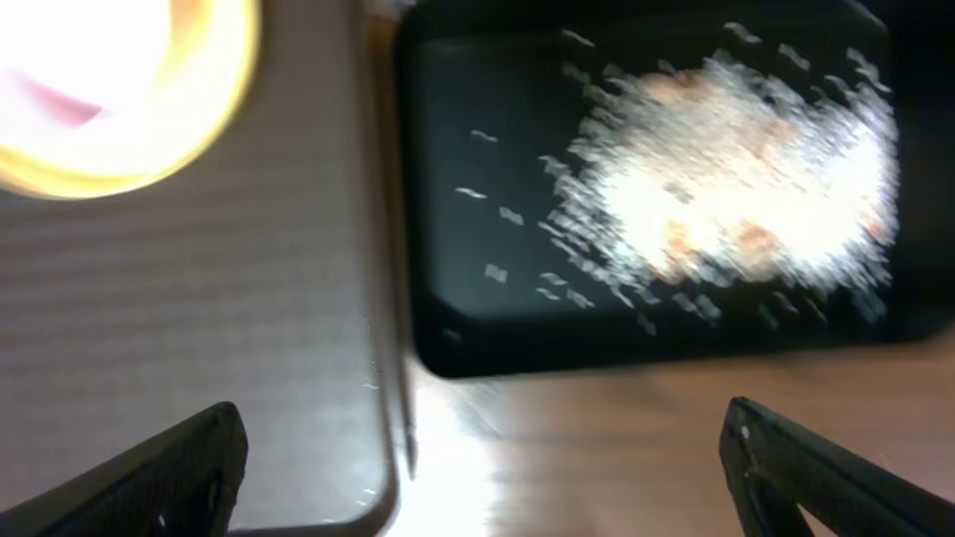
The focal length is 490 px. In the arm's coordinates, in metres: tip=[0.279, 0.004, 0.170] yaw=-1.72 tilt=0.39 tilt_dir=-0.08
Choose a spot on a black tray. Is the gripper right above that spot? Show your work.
Black tray: pixel (485, 51)
Going straight down, the gripper lands at: (483, 315)
Gap right in the picture ≈ 0.000 m
Gap up in the picture ≈ 0.147 m
Picture right, in the arm's axes = (cos(yaw), sin(yaw)) = (cos(-1.72), sin(-1.72)) = (-0.149, -0.989)
Picture up, in the arm's axes = (-sin(yaw), cos(yaw)) = (0.989, -0.149)
Move = gap right × picture right + gap up × picture up = 0.000 × (-0.149, -0.989) + 0.147 × (0.989, -0.149) = (0.145, -0.022) m
New position = tip + move = (0.279, 0.004) + (0.145, -0.022) = (0.424, -0.018) m
Distance to move = √(0.145² + (-0.022)²) = 0.147 m
Lined up (within 0.02 m)? 0.147 ≥ 0.02, so no
